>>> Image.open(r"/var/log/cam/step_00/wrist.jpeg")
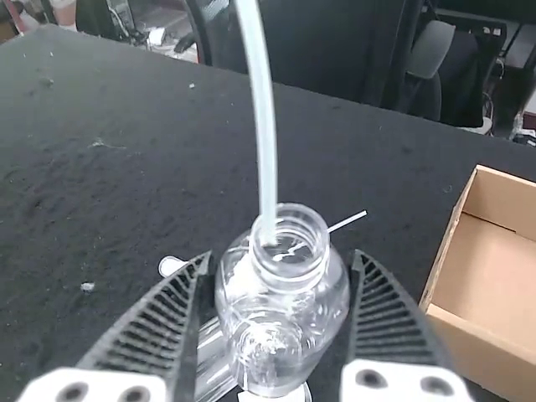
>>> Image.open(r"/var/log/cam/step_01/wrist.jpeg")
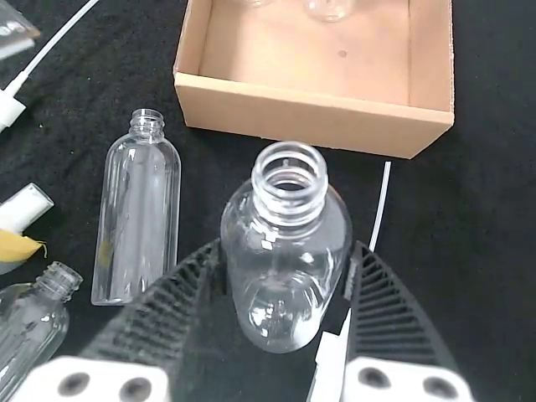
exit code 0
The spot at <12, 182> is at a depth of 22 centimetres.
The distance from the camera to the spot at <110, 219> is 21 centimetres.
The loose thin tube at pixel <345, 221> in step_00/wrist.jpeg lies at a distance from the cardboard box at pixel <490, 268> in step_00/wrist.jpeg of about 12 centimetres.
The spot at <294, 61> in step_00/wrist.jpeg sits 71 centimetres from the camera.
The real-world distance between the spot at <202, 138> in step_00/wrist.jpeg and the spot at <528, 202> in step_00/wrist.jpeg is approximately 30 centimetres.
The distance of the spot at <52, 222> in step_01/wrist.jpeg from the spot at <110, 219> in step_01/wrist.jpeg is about 4 centimetres.
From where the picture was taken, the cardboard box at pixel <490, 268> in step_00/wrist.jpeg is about 30 centimetres away.
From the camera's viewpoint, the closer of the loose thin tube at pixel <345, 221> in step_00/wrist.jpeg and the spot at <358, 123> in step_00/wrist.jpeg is the loose thin tube at pixel <345, 221> in step_00/wrist.jpeg.
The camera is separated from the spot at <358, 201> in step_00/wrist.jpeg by 35 centimetres.
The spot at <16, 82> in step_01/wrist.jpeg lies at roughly 24 centimetres from the camera.
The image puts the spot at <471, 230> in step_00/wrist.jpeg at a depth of 32 centimetres.
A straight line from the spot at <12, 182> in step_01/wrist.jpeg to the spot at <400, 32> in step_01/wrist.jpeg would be 27 centimetres long.
